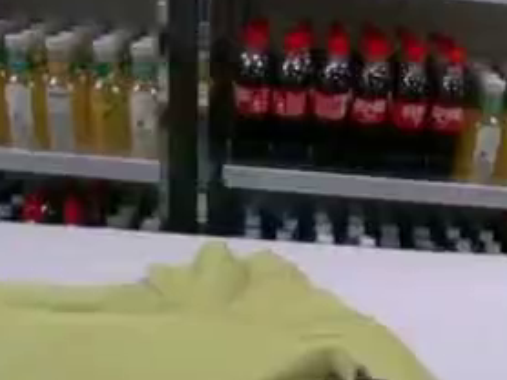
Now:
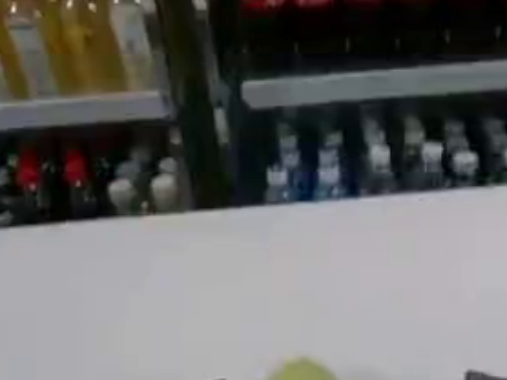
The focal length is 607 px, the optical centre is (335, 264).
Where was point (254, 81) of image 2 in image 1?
[233, 166]
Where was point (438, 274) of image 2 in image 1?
[332, 288]
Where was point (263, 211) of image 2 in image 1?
[227, 241]
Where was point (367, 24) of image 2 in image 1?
[328, 138]
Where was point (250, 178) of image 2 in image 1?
hidden
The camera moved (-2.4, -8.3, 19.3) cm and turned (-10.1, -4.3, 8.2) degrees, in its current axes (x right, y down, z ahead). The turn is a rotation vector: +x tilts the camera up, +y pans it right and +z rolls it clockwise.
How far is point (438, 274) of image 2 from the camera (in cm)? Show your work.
Match in image 1: (332, 288)
Lens distortion: small
Corrected for the turn = (332, 288) rotated by (10.1, 4.3, -8.2) degrees = (374, 178)
Disparity in y = 178 − 274 = -96 px
Pixels from centre = 178 − 264 = -86 px
Depth = (focal length × move down − pixels from centre × move ahead) / disparity = (607 × (-8.3) − (-86) × 19.3) / (-96) = (-5038.1 − (-1659.8)) / (-96) = -3378.3 / (-96) = 35.2 cm
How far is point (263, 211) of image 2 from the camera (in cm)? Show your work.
Match in image 1: (227, 241)
Lens distortion: small
Corrected for the turn = (227, 241) rotated by (10.1, 4.3, -8.2) degrees = (262, 146)
Disparity in y = 146 − 211 = -65 px
Pixels from centre = 146 − 264 = -118 px
Depth = (focal length × move down − pixels from centre × move ahead) / disparity = (607 × (-8.3) − (-118) × 19.3) / (-65) = (-5038.1 − (-2277.4)) / (-65) = -2760.7 / (-65) = 42.5 cm
